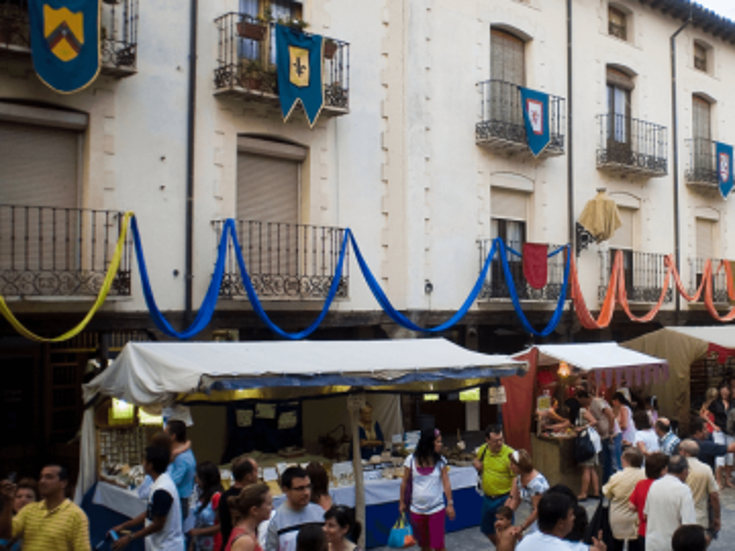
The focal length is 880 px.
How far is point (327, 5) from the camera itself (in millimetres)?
15039

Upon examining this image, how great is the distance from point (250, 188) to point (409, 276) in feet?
10.6

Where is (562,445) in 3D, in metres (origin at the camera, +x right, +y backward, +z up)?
(2.90, -12.94, -2.55)

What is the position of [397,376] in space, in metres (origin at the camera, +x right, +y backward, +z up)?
(0.38, -11.00, -1.24)

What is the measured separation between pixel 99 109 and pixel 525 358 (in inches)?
289

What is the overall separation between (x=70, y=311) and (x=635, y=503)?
309 inches

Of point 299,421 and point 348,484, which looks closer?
point 348,484

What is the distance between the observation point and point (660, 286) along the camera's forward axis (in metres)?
20.0

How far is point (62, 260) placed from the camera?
12.5 m

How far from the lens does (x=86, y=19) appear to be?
1211 cm

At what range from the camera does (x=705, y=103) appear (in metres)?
21.9

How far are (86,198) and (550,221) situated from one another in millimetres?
9232

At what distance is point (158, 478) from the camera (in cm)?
790

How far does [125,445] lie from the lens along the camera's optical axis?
11.7m

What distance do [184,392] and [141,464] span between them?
7.31 ft

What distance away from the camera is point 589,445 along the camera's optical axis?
483 inches

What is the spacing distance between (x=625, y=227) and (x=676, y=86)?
4.05m

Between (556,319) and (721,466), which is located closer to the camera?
(721,466)

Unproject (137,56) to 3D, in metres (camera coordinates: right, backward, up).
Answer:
(-3.16, -13.16, 3.10)

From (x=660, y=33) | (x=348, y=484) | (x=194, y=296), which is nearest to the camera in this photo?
(x=348, y=484)

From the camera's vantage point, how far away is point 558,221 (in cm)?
1831

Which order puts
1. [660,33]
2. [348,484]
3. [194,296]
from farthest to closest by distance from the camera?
[660,33], [194,296], [348,484]

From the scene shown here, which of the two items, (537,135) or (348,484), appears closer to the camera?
(348,484)
